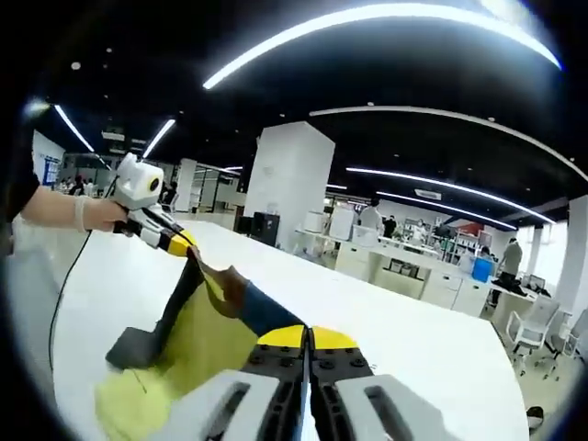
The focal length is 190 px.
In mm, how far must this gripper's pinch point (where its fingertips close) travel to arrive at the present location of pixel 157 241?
242

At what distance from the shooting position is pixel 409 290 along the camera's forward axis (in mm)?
3314

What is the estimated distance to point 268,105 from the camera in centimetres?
262.7

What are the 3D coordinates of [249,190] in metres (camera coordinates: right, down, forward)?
(-0.974, -0.782, 3.242)

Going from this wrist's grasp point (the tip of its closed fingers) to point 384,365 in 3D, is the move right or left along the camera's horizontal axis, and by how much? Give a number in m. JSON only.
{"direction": "right", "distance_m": 0.167}

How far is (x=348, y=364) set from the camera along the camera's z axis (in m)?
0.07

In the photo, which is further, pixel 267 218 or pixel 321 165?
pixel 321 165

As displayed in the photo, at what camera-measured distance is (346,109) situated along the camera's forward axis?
2385 millimetres

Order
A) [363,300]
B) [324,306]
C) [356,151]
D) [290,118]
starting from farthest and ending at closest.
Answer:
[356,151] > [290,118] > [363,300] > [324,306]

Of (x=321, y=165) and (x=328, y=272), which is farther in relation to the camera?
(x=321, y=165)

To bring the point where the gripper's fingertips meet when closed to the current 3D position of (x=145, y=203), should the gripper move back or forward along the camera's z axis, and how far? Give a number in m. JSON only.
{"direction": "forward", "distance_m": 0.094}

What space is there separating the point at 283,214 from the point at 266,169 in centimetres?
88.0

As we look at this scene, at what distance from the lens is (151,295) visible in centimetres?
38.7

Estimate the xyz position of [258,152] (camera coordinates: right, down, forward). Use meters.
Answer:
(-0.841, -1.510, 3.218)

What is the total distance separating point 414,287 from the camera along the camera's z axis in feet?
11.69

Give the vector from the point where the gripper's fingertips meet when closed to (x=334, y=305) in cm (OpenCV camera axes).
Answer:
(9.1, 18.6, 50.3)

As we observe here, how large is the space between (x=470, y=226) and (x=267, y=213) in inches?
221.32

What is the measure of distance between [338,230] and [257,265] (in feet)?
5.74

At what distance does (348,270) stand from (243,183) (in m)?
2.59

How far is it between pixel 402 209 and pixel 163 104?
270.81 inches

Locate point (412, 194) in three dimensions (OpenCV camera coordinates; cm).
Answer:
(318.5, -121.0, 501.3)

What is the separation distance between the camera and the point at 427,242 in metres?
4.78

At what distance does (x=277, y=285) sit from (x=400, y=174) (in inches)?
182.64

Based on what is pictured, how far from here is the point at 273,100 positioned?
8.174 ft

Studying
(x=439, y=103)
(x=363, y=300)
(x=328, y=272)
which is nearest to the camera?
(x=363, y=300)

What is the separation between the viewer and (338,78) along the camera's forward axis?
180.5 cm

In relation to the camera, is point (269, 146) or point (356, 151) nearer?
point (269, 146)
